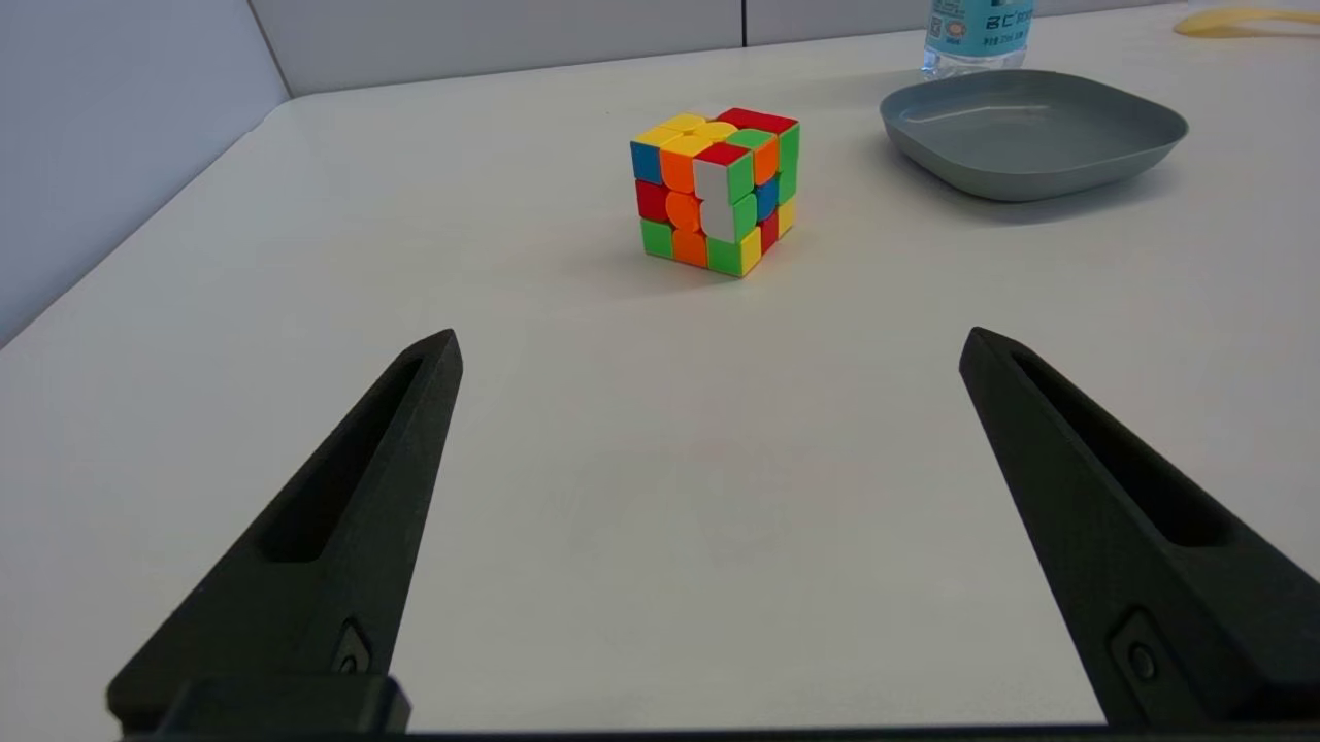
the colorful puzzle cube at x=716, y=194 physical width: 8 centimetres
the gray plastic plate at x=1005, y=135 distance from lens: 40 centimetres
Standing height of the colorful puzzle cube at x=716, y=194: 6 centimetres
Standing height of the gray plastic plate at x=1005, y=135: 2 centimetres
